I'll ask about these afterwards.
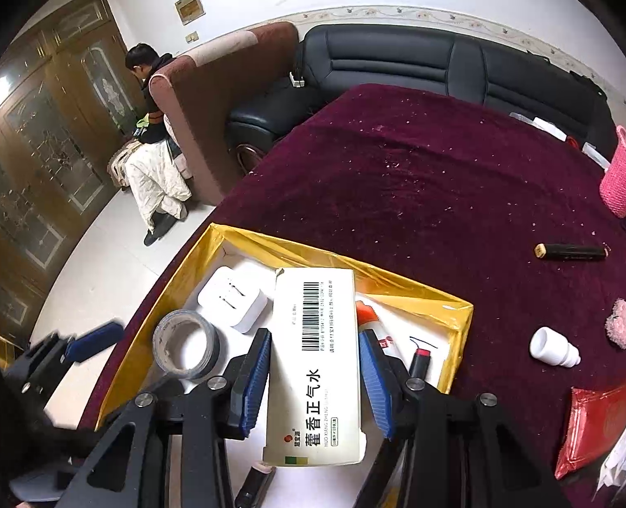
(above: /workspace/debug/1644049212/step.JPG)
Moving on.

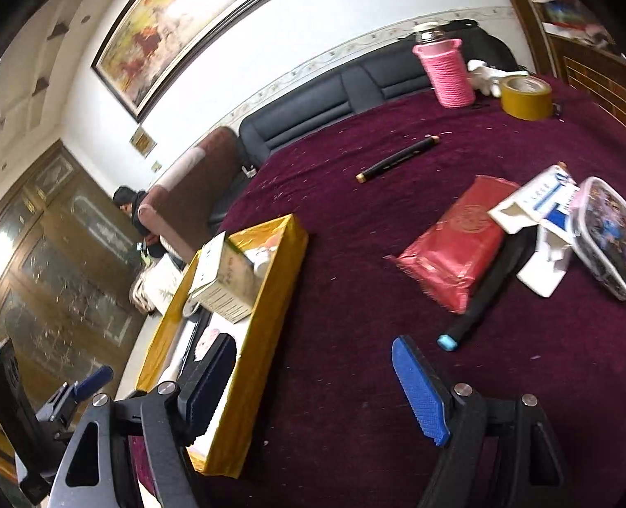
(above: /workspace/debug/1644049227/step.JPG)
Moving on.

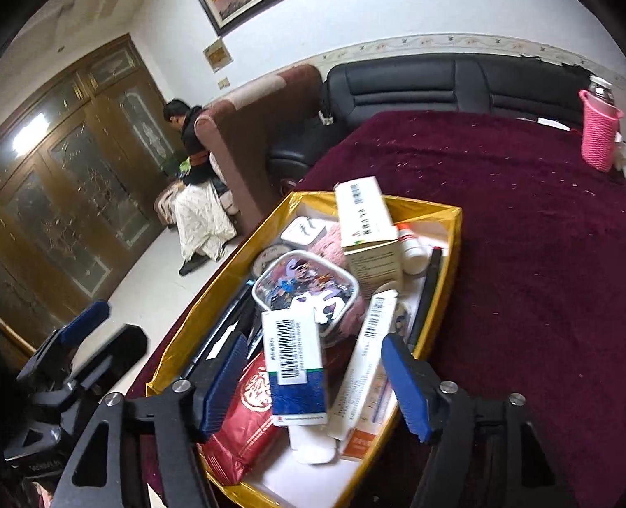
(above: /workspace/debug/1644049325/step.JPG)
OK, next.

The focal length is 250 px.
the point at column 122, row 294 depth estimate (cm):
203
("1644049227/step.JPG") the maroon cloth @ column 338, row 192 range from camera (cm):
38
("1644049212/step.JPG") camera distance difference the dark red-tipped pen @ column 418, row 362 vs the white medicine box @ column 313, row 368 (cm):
5
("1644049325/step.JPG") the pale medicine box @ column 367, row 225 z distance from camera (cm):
20
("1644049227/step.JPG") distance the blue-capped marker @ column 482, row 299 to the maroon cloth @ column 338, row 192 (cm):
28
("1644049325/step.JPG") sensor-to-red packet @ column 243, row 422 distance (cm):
16
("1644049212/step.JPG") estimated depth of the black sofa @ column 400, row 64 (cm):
92
